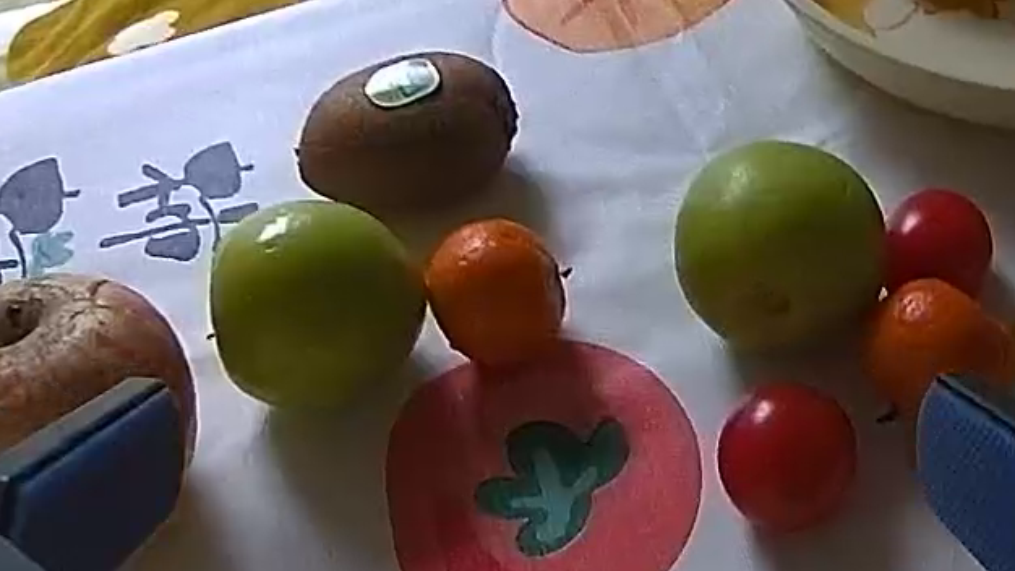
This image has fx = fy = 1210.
<question>If you stood in front of the camera facing into its lens, which hand would be on the side of the brown apple: right or left?</question>
<answer>Right</answer>
<question>To increase the gap between the red tomato near (539, 489) and the brown apple by moving only the red tomato near (539, 489), do I sweep it right or left in the image?</question>
<answer>Right</answer>
